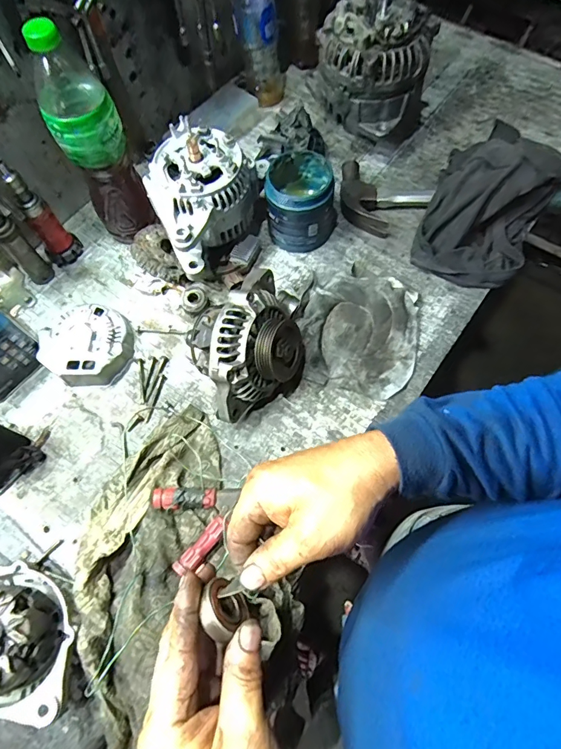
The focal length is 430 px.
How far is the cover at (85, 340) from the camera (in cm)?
56.1
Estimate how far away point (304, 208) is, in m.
0.55
